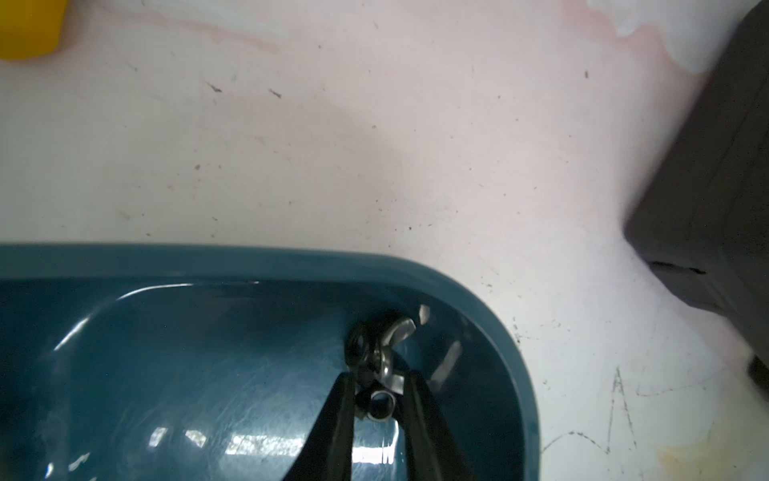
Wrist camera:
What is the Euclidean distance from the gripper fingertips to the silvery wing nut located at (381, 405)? Looks like 3 centimetres.
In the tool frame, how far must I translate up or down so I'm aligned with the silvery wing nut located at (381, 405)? The gripper should go 3 centimetres down.
